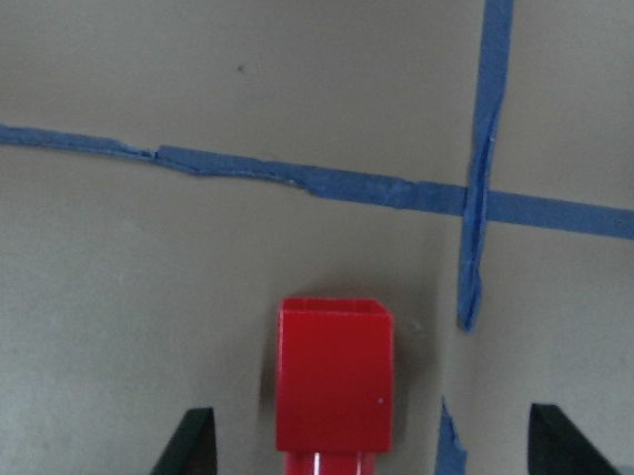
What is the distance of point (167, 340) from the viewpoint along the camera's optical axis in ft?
0.557

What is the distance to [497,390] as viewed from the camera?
17.3 centimetres

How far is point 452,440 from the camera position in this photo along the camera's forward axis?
0.172 m

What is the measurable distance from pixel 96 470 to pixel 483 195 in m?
0.155

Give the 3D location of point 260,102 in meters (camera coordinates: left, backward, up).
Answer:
(0.019, -0.172, 0.045)

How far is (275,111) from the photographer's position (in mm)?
172

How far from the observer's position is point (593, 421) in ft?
0.571

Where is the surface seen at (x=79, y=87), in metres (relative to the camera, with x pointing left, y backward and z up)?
(0.077, -0.170, 0.049)

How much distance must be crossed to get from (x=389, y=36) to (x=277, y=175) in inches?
2.39

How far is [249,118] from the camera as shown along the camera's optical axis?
0.171 meters

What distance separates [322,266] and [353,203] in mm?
24

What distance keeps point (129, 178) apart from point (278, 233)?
5.2 cm

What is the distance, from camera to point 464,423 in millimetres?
172

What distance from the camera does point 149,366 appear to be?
6.67 inches

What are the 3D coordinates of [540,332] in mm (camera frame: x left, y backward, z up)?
(-76, -174, -32)

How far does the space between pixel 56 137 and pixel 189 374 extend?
8.8 cm

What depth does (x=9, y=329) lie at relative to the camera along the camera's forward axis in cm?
16.8

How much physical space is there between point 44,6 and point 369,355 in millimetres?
152
